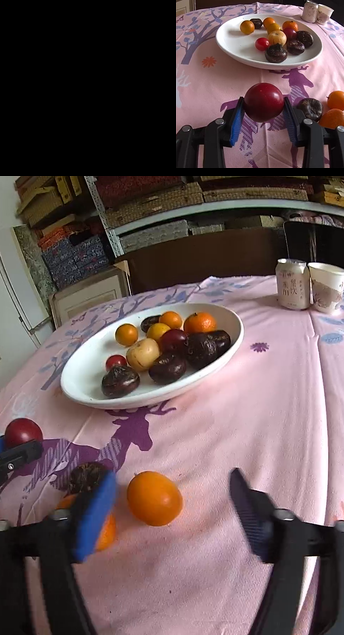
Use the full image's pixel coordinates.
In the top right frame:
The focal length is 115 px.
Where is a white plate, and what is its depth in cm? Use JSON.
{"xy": [228, 42], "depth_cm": 25.0}
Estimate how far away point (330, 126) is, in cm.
11.0
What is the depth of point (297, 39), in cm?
26.1
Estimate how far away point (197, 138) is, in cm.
6.1
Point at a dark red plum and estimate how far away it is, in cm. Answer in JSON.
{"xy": [263, 102], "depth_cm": 9.7}
